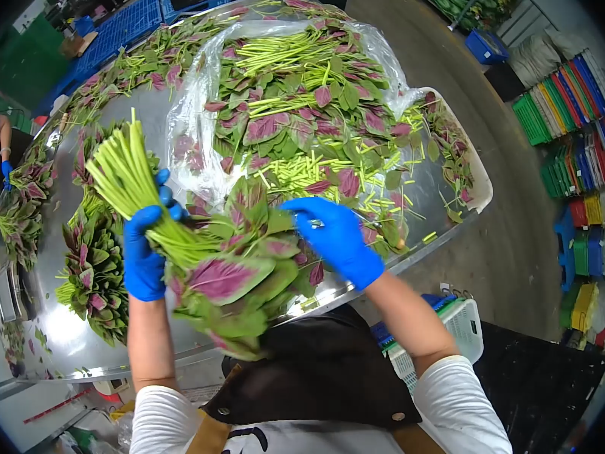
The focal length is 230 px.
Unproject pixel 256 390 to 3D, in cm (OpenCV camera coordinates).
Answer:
(-5.1, 18.9, 21.6)

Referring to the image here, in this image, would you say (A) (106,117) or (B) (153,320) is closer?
(B) (153,320)

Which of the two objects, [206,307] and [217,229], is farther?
[217,229]

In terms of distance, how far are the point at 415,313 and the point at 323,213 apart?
205mm

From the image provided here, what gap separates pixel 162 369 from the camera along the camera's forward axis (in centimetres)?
26.0

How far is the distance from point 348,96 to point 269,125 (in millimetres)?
207

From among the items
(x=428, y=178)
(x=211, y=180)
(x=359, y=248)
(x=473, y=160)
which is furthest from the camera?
(x=473, y=160)

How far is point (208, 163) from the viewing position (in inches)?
19.80

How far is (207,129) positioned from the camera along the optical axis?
49.5cm

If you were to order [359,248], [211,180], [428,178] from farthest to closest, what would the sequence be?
[428,178] > [211,180] > [359,248]

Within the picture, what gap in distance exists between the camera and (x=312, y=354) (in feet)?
1.06

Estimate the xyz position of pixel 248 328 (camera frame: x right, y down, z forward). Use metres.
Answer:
(-0.078, 0.150, 0.315)

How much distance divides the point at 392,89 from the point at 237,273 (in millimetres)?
656

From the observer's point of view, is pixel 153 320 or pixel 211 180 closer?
pixel 153 320

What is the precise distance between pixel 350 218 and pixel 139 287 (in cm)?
31.5

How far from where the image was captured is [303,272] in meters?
0.52

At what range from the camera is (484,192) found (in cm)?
82.9

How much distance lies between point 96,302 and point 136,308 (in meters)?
0.28

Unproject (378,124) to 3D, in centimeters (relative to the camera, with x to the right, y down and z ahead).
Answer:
(19.3, -25.7, 52.8)

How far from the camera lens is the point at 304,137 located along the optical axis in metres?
0.51

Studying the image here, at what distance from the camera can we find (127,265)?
249 mm

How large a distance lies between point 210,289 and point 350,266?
19.3 centimetres

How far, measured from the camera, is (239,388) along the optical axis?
215 mm
